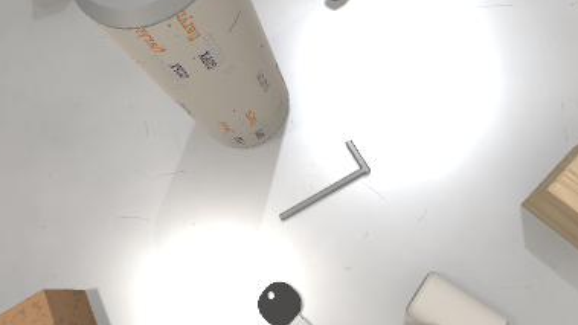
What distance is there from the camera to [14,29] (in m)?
0.316

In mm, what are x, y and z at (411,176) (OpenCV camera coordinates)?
(63, 7, 244)

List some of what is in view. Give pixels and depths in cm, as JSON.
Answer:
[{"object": "plug", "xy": [461, 319], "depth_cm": 20.7}, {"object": "hex key", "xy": [333, 186], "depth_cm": 24.6}, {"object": "can", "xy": [180, 11], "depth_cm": 13.9}]

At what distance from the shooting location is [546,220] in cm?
22.2

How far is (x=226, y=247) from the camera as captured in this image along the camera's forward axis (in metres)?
0.250

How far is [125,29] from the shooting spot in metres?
0.142

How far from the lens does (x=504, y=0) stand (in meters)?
0.261

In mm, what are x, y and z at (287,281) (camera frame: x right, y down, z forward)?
(-1, 61, 240)

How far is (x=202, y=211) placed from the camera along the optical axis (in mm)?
258

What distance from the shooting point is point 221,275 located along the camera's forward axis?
9.71 inches

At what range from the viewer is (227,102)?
7.93 inches
